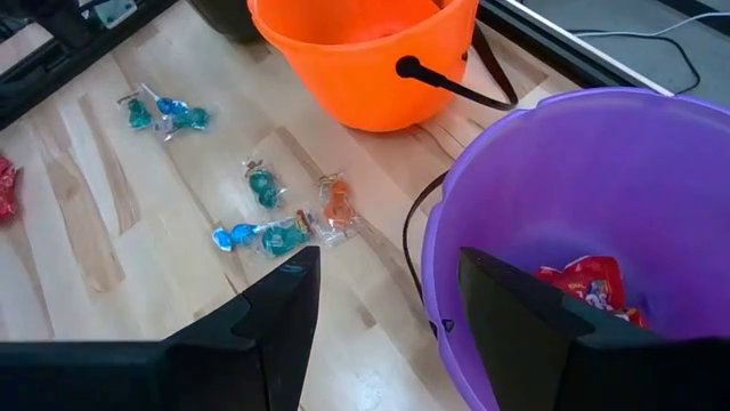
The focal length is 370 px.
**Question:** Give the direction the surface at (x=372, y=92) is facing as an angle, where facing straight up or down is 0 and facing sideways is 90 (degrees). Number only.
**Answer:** 83

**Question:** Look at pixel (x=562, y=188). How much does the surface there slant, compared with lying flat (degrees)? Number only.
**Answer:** 78

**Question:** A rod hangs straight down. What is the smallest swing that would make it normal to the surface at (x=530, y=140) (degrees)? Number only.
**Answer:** 81

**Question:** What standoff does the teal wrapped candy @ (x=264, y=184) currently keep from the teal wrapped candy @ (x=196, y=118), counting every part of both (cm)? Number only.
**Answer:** 10

